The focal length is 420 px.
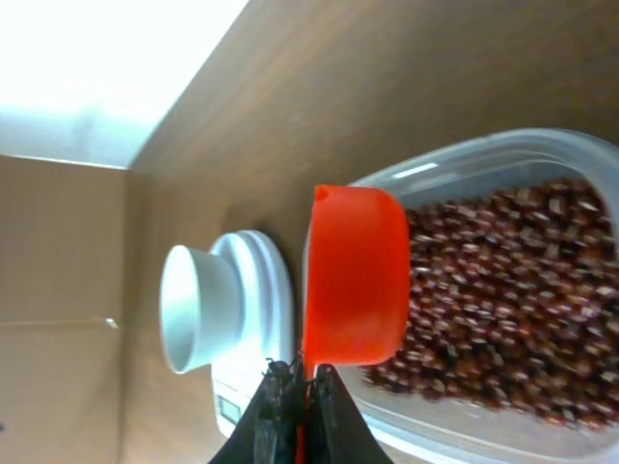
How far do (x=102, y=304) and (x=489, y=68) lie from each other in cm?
110.1

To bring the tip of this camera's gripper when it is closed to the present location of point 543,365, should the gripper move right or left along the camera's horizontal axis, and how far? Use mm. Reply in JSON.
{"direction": "right", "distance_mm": 89}

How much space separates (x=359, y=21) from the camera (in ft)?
1.084

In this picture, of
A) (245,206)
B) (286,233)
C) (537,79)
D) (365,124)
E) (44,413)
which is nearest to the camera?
(537,79)

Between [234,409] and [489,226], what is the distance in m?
0.359

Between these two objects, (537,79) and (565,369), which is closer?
(565,369)

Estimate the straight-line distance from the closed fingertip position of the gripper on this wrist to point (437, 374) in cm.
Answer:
11.1

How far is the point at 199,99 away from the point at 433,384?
1.939 feet

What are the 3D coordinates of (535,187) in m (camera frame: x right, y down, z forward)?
(0.088, -0.017, 0.161)

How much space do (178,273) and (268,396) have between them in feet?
1.272

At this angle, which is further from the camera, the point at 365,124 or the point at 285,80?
the point at 285,80

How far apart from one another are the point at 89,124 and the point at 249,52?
0.543 meters

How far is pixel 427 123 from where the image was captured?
0.266 m

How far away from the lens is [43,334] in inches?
39.74

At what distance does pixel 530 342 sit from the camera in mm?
163

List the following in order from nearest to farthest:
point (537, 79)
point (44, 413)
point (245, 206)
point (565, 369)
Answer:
point (565, 369), point (537, 79), point (245, 206), point (44, 413)

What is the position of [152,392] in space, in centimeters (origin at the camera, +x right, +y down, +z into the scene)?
(-29.9, 30.7, 79.6)

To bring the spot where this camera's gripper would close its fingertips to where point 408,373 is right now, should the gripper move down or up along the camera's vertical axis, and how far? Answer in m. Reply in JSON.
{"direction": "down", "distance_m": 0.032}

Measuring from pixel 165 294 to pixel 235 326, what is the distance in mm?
110

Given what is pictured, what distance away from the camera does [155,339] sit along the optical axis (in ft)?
2.622

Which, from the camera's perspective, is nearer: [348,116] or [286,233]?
[348,116]

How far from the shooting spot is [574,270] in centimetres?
15.2

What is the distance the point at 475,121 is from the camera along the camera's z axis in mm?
237

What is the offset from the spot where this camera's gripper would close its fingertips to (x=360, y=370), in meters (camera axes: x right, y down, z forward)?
(0.027, 0.038, 0.124)

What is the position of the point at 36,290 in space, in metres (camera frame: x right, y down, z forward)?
(-0.666, 0.143, 1.014)

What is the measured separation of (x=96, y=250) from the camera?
1.094m

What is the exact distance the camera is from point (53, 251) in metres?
1.043
